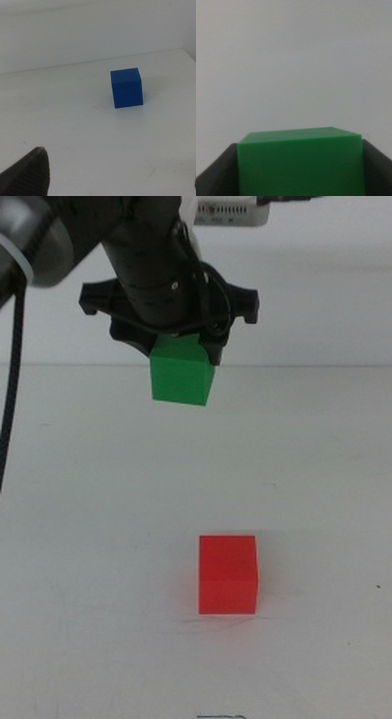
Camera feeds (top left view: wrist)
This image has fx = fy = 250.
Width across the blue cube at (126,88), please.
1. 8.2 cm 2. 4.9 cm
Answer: 2
